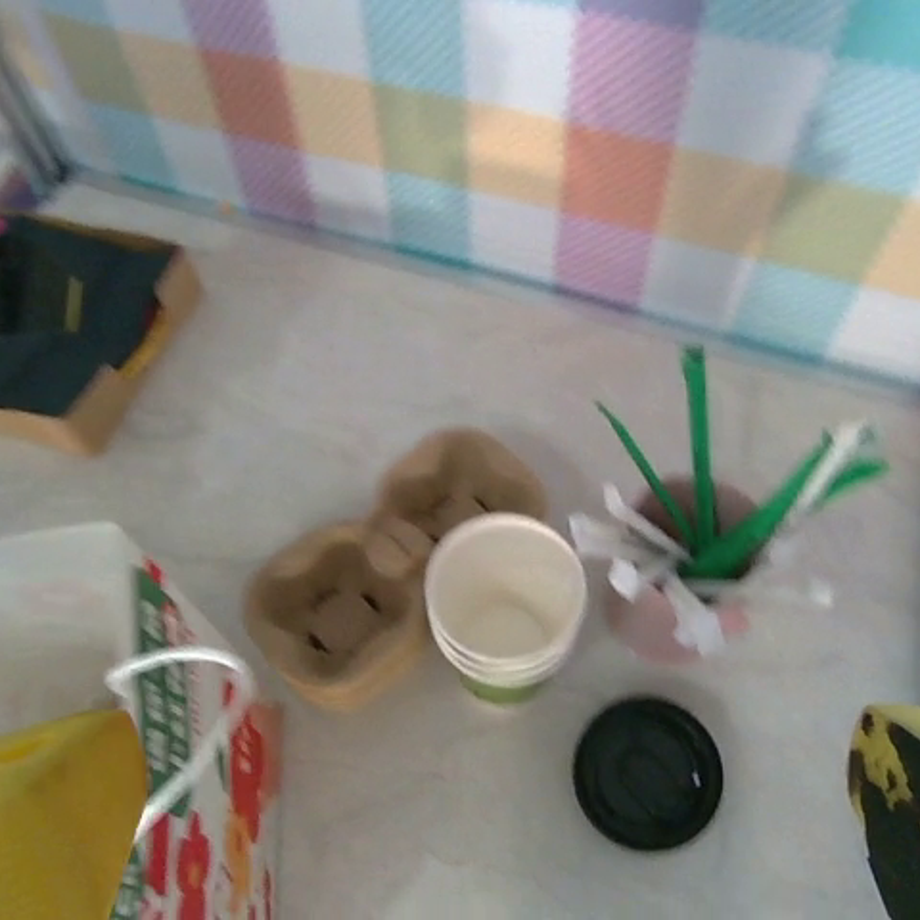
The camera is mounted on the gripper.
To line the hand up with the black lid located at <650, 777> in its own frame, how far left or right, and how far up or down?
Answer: Right 10.4 centimetres / down 31.5 centimetres.
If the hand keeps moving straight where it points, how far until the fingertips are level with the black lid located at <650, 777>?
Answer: 27.0 centimetres.
